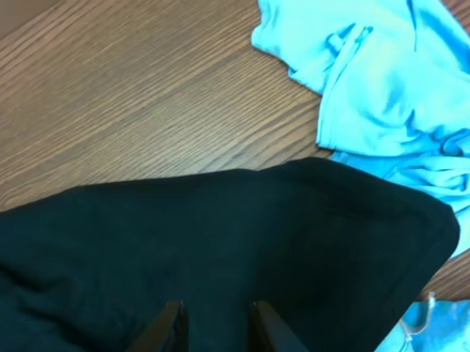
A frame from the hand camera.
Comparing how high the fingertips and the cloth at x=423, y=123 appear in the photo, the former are lower.
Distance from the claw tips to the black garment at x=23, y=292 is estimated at 336 mm.
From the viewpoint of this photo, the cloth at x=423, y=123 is 297 mm away.
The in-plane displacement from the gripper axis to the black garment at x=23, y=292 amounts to 201 mm to the left and 172 mm down.
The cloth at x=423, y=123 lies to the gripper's right.
